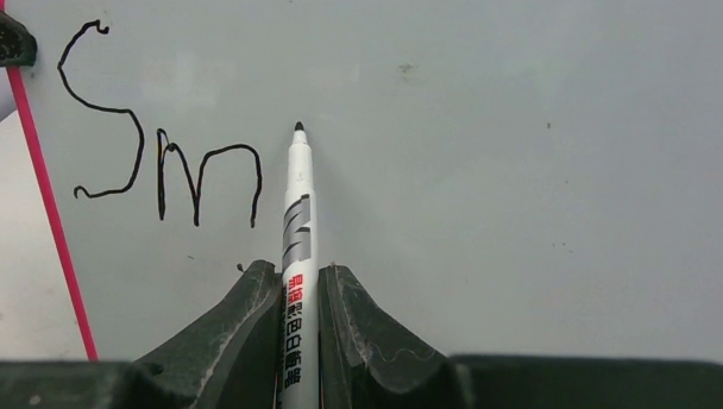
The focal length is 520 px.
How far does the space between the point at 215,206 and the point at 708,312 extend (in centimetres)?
19.0

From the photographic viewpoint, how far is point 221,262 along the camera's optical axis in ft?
0.704

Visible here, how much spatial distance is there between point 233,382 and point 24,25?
183 millimetres

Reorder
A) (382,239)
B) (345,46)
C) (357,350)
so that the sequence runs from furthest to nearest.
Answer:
1. (382,239)
2. (345,46)
3. (357,350)

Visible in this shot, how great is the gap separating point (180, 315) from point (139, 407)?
8.30 inches

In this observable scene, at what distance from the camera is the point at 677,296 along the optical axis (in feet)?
0.654

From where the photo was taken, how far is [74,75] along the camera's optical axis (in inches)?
7.36

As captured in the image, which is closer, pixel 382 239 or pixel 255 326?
pixel 255 326

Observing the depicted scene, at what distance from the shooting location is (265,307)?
0.335ft

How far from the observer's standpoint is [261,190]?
0.199 meters

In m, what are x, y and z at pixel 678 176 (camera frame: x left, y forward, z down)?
(-0.105, 0.181, -0.009)

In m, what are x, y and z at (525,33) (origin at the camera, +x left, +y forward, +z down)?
(-0.051, 0.168, -0.053)

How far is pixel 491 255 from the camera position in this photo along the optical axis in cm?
20.0

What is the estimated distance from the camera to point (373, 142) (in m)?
0.187

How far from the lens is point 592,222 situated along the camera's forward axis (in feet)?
0.626

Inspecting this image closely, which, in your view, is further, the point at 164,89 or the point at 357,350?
the point at 164,89

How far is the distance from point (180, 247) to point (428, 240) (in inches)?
4.07

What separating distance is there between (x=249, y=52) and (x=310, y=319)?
0.103m

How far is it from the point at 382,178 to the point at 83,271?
0.143m

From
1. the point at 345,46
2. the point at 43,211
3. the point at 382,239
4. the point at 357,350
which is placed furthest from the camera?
the point at 43,211

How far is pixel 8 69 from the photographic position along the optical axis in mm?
187

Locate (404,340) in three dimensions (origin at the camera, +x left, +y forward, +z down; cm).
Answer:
(-0.7, 8.8, 2.3)
